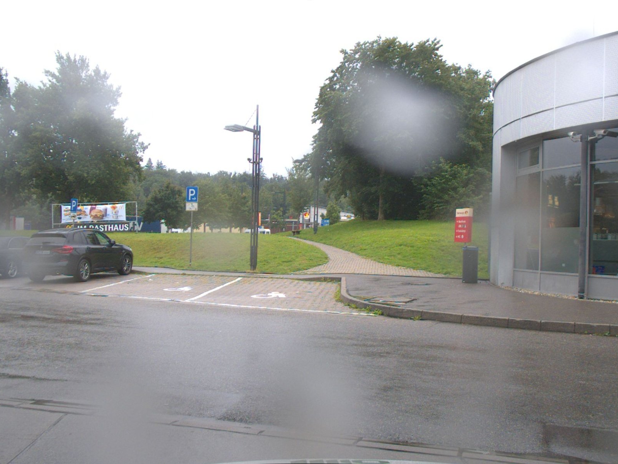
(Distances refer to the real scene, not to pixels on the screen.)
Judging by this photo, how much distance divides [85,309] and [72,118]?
40941mm

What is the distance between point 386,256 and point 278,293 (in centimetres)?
1070

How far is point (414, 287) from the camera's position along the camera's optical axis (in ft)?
51.1

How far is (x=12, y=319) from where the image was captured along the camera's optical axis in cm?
1089

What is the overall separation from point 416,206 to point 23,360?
1727 inches

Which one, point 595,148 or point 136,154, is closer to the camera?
point 595,148

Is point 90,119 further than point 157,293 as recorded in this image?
Yes

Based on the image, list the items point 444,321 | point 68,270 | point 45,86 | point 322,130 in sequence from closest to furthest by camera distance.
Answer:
point 444,321 → point 68,270 → point 322,130 → point 45,86

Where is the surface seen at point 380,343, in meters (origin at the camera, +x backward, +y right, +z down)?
(-8.77, 1.00, 1.48)

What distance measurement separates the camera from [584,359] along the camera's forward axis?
782 centimetres

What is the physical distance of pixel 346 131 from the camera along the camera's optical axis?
4177cm

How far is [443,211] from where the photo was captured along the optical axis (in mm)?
40466

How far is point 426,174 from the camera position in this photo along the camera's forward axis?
142 feet

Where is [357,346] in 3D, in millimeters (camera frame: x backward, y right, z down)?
(-8507, 663, 1489)

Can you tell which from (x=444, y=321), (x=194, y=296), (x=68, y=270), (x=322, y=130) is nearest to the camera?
(x=444, y=321)

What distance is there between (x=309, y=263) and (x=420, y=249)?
6364mm

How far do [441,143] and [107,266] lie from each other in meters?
30.6

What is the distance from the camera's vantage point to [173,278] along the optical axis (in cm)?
2108

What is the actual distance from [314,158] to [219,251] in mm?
17614

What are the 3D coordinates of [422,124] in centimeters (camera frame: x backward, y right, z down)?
(-4128, 752, -678)

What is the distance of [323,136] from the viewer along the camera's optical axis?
4475 centimetres

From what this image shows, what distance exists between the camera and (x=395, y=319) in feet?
36.8
